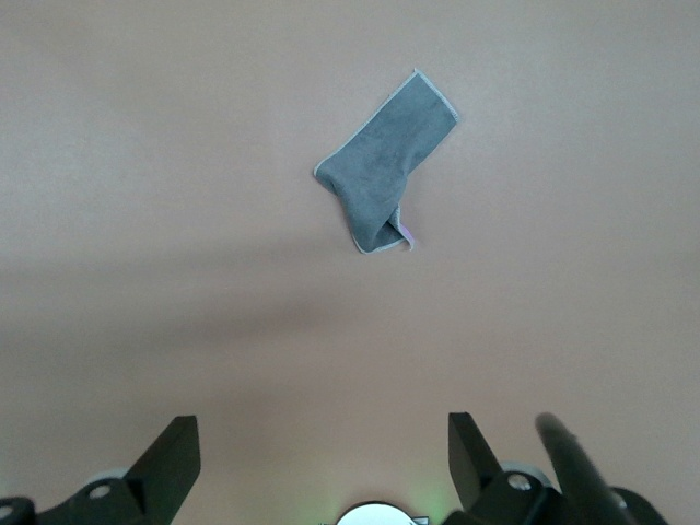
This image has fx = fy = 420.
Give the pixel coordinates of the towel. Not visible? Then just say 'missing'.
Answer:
column 389, row 164
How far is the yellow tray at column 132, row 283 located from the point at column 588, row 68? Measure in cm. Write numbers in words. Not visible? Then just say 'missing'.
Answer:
missing
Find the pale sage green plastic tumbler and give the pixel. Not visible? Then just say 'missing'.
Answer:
missing
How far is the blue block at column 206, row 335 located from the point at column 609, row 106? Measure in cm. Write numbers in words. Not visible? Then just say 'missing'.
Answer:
missing
